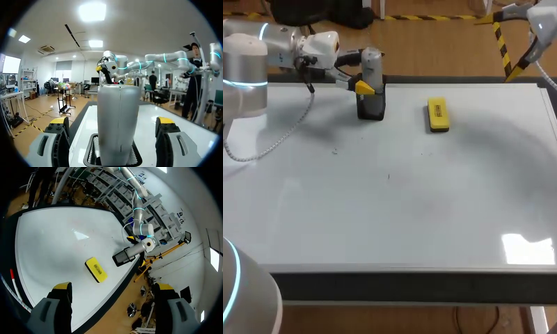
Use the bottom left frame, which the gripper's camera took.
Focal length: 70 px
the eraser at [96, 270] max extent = 11 cm
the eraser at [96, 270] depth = 30 cm
